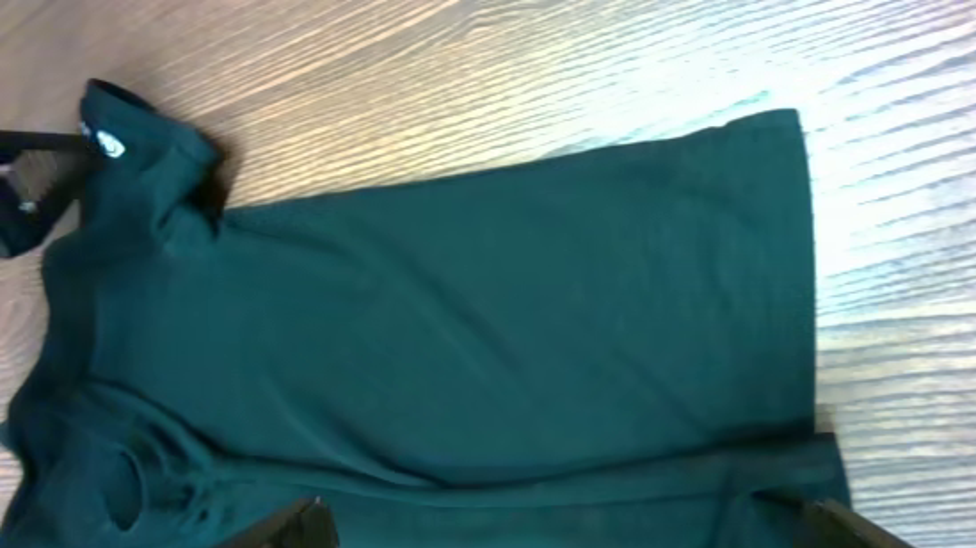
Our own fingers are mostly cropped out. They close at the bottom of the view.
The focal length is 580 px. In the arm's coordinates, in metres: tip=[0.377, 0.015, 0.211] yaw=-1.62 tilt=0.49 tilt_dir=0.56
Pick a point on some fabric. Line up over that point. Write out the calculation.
Fabric: at (488, 354)
Going straight down, the gripper lands at: (687, 372)
Error right in the picture ≈ -0.115 m
Error up in the picture ≈ 0.005 m
Picture right, in the arm's axes = (cos(yaw), sin(yaw)) = (cos(-1.62), sin(-1.62)) = (-0.049, -0.999)
Picture up, in the arm's axes = (-sin(yaw), cos(yaw)) = (0.999, -0.049)
Move = error right · picture right + error up · picture up = -0.115 · (-0.049, -0.999) + 0.005 · (0.999, -0.049) = (0.011, 0.115) m
New position = tip + move = (0.377, 0.015) + (0.011, 0.115) = (0.388, 0.130) m
Distance to move = √(0.011² + 0.115²) = 0.116 m
Lined up before the move (within 0.02 m)? 0.116 ≥ 0.02, so no
